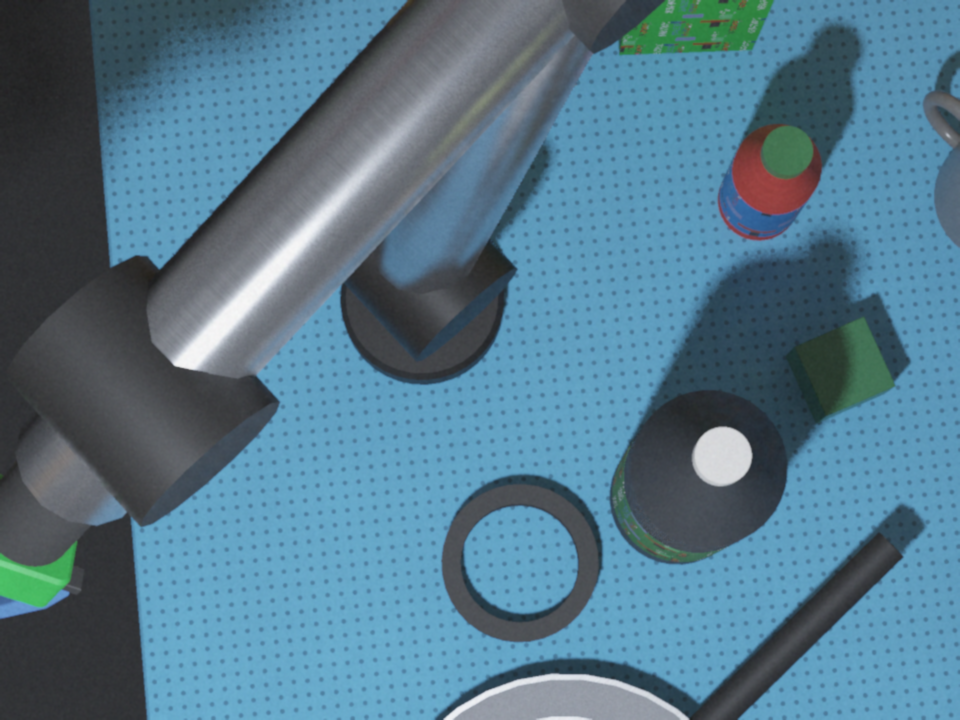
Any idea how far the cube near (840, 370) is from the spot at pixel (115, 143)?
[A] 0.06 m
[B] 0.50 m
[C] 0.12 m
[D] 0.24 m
[B]

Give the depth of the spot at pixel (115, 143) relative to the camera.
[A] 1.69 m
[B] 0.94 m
[A]

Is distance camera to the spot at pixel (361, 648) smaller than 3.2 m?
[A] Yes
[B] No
[A]

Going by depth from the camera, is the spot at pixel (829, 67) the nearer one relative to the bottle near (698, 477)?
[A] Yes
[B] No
[B]

